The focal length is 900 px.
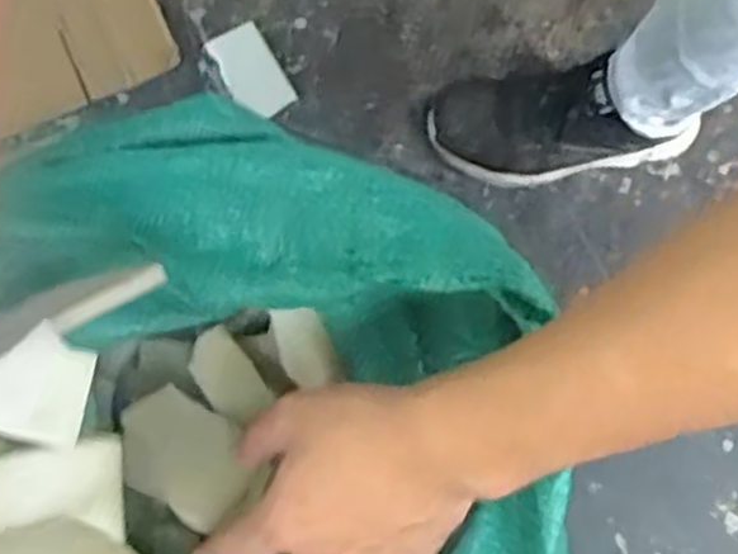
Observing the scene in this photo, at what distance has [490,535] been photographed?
1.401ft

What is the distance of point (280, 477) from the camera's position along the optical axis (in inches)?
15.89

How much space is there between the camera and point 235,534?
16.93 inches

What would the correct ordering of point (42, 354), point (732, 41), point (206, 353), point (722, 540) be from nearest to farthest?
point (42, 354), point (206, 353), point (732, 41), point (722, 540)

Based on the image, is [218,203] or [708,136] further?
[708,136]

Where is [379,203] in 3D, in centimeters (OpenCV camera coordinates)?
(0.5, -3.6, 43.8)

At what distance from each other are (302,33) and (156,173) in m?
0.606

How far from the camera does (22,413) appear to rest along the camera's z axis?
1.288ft

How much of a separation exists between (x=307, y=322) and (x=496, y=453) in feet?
0.625

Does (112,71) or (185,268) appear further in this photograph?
(112,71)

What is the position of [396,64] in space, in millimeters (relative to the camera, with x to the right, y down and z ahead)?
(30, -241, 1027)

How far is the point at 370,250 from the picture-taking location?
0.445 meters

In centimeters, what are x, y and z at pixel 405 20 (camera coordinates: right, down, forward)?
(4.1, -29.4, 104.5)

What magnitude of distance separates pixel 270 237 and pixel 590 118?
0.534m

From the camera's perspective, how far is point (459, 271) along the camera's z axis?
422 mm

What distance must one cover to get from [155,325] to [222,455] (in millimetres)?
90

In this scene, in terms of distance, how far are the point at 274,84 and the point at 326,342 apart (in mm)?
577

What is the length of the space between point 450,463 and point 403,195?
0.140 metres

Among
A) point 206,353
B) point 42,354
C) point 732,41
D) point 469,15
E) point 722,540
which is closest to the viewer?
point 42,354

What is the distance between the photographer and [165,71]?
1.013 metres

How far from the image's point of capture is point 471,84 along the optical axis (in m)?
1.014

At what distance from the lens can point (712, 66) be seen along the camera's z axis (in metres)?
0.762

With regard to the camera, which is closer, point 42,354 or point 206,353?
point 42,354
